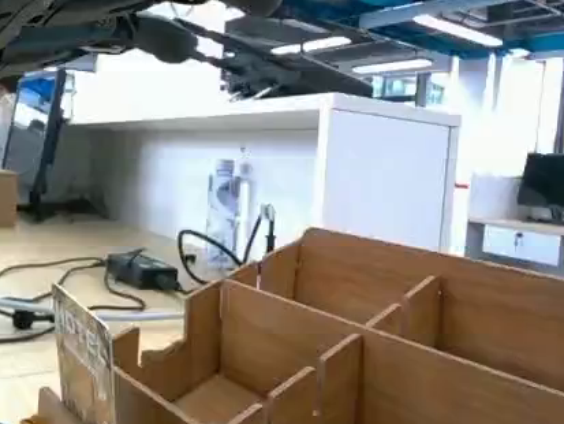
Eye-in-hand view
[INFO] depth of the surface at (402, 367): 0.226 m
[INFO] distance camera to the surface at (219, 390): 0.299 m
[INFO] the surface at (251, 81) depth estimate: 0.745 m
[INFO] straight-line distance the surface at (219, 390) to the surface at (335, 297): 0.078 m
